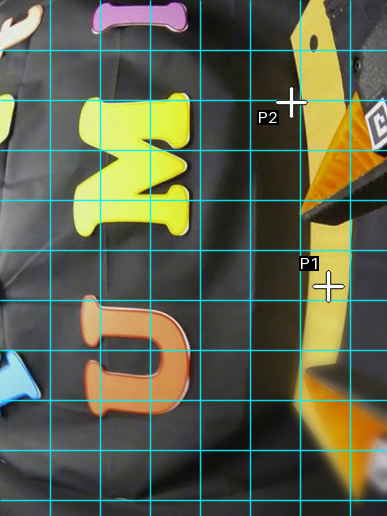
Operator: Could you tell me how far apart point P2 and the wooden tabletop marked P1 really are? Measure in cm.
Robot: 44.3 cm
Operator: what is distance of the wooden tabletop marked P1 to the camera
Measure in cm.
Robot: 52.3 cm
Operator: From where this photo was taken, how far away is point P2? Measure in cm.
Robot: 59.8 cm
